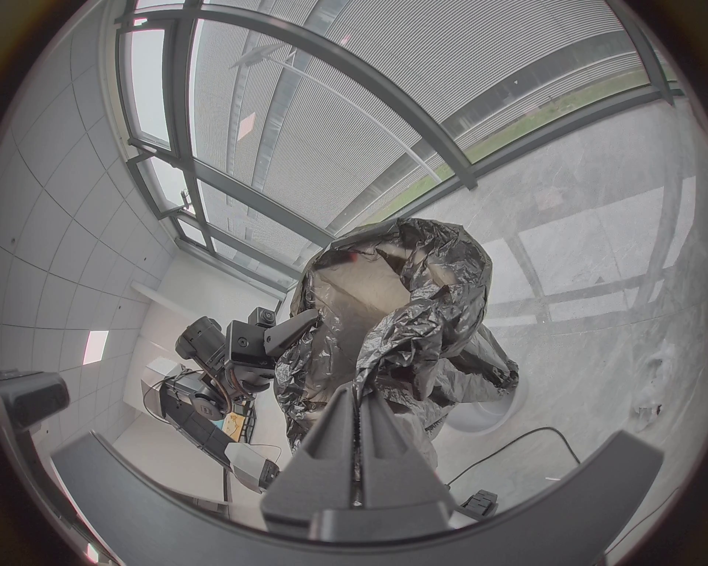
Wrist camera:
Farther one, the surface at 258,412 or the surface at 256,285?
the surface at 256,285
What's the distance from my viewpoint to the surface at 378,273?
0.16 meters
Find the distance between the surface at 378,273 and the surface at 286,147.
1.46 meters
